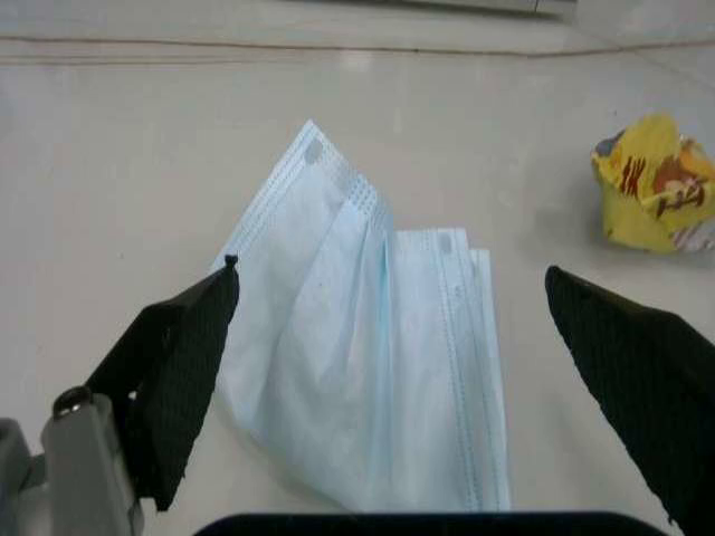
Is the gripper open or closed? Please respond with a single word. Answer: Open
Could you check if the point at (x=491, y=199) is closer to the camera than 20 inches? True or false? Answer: True
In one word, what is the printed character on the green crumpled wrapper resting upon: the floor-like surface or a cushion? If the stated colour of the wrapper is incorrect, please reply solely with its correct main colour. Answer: Yellow
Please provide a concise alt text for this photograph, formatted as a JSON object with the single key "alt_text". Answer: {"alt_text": "A folded pale-blue face mask lies between the dark fingers of a gripper on a pale, glossy surface, with a crumpled yellow wrapper to the right."}
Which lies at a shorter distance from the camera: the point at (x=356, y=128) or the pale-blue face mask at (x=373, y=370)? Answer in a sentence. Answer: The nearer one is the pale-blue face mask at (x=373, y=370).
